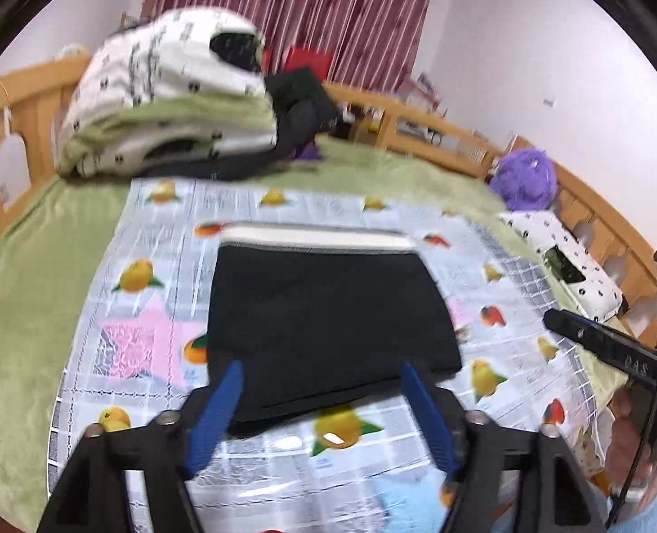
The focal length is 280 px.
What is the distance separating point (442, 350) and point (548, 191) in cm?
125.4

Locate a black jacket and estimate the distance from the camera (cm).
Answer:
[304,107], 71.5 cm

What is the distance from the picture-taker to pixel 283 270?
367 mm

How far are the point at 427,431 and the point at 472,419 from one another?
1.6 centimetres

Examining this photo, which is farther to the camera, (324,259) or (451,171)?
(451,171)

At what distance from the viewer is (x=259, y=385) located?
0.780ft

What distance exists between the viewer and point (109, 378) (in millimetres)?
216

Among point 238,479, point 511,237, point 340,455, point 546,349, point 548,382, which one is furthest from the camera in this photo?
point 511,237

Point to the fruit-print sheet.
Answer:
(147,257)

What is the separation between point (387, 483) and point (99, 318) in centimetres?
40.0

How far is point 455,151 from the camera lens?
170.6 centimetres

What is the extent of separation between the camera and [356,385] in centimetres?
26.1

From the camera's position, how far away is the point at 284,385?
24.2 cm

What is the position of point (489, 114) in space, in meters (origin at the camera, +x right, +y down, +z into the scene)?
(1.126, -1.101, 1.499)

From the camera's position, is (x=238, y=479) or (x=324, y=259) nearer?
(x=238, y=479)

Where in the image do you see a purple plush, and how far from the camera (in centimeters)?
(524, 178), 106.9 centimeters

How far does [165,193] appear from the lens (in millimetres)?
490

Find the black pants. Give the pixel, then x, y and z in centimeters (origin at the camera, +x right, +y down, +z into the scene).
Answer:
(326,320), at (-0.2, 6.4, 32.3)

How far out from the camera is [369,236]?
0.436 meters

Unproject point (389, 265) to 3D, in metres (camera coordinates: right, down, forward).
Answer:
(0.092, -0.003, 0.413)

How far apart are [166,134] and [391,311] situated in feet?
1.903

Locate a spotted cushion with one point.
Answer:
(565, 266)
